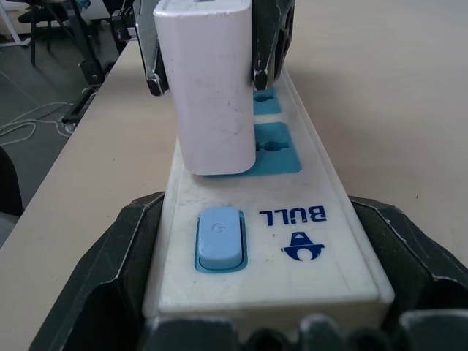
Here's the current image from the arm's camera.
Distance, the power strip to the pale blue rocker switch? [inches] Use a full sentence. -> In the real scene, the power strip and the pale blue rocker switch are separated by 0.5 inches, point to point.
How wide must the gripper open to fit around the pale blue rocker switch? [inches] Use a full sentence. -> The estimated width of the pale blue rocker switch is 0.4 inches.
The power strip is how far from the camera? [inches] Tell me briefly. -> The depth of the power strip is 3.1 inches.
